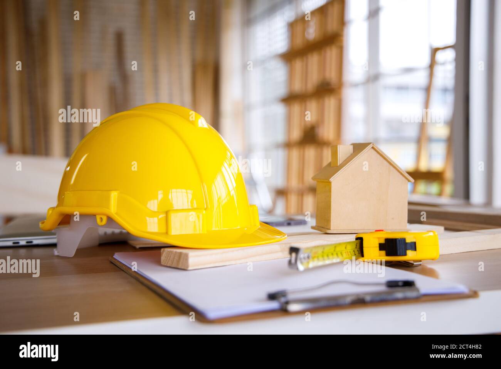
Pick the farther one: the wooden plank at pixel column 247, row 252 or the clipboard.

the wooden plank

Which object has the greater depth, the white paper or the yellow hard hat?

the yellow hard hat

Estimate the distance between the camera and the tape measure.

0.726m

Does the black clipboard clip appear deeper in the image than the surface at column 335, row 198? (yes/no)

no

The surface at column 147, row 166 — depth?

0.760m

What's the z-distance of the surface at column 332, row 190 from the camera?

0.814m

